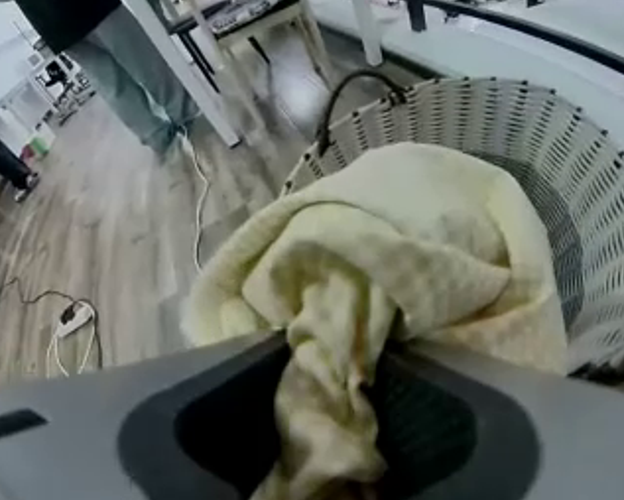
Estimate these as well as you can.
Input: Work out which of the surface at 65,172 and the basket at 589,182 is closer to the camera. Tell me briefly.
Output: That would be the basket at 589,182.
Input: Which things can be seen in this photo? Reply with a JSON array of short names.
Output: ["yellow cloth", "woven basket", "gripper", "people's legs", "power strip", "cables", "wooden furniture legs", "wood-look floor"]
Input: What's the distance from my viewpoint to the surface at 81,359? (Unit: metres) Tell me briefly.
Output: Estimated at 0.909 meters.
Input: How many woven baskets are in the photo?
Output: One basket
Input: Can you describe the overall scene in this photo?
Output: A gripper is holding a pale yellow cloth that is partly in a woven basket. The room has a wood-look floor with cables lying on it, and some furniture stands nearby. The legs of people standing in the room can be seen at the upper left.
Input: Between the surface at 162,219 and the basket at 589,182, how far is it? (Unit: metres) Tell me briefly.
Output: Around 1.252 meters, point to point.
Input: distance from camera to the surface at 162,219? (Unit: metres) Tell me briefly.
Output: Around 1.112 meters.
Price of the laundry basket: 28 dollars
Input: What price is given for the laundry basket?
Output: The laundry basket's price is given as 28 dollars.
